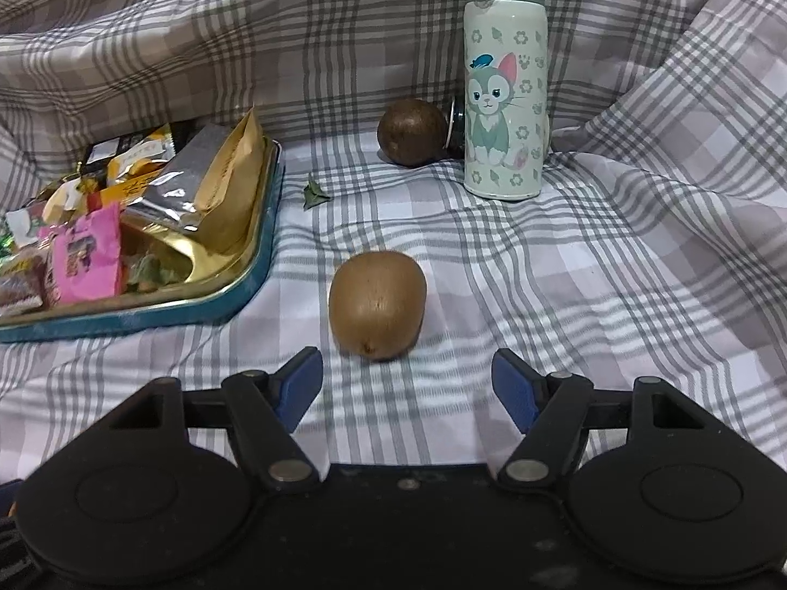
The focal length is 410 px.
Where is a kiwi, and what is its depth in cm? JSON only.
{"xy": [377, 305], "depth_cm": 19.4}
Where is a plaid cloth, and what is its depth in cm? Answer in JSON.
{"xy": [644, 280], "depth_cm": 24.6}
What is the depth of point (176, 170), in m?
0.26
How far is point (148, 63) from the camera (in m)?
0.25
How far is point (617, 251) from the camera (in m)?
0.26
